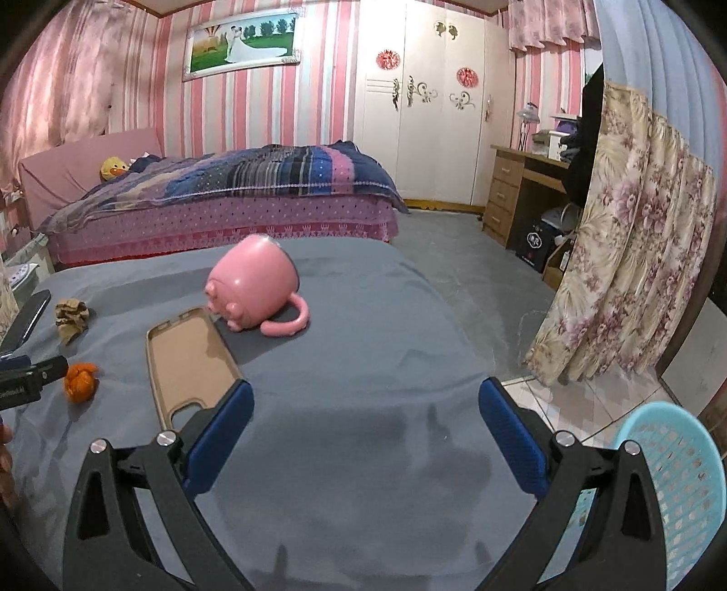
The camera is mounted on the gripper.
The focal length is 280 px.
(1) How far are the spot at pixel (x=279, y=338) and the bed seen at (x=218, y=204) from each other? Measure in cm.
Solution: roughly 99.6 cm
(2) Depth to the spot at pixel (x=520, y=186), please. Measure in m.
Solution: Estimated at 1.601 m.
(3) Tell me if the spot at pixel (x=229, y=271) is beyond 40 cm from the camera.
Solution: No
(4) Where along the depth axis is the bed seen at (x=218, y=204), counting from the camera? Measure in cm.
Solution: 98.6 cm or so.
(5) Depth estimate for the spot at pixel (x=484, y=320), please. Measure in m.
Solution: Maybe 1.134 m.
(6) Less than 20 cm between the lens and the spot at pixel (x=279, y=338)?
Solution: No
